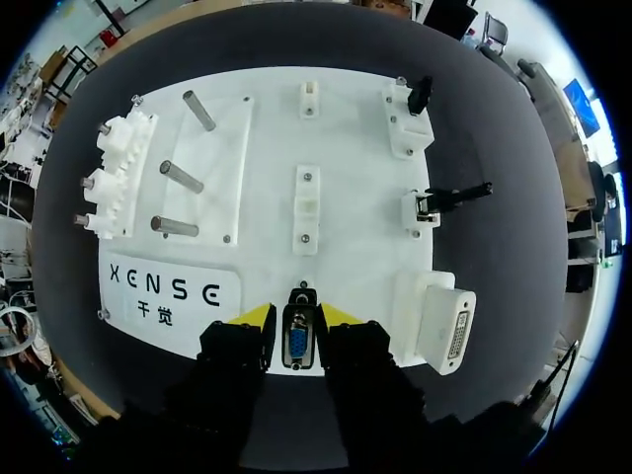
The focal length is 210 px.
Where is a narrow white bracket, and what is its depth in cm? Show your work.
Pixel: (308, 175)
Edges: (304, 255), (309, 166)
Size in the image = √((309 - 304)² + (255 - 166)²) = 89 px
Physical size ≈ 5.9 cm
Depth = focal length × physical size / size in the image = 210 × 5.9 / 89 = 13.9 cm
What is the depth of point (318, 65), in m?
0.157
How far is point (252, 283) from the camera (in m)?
0.131
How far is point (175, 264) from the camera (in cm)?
13.0
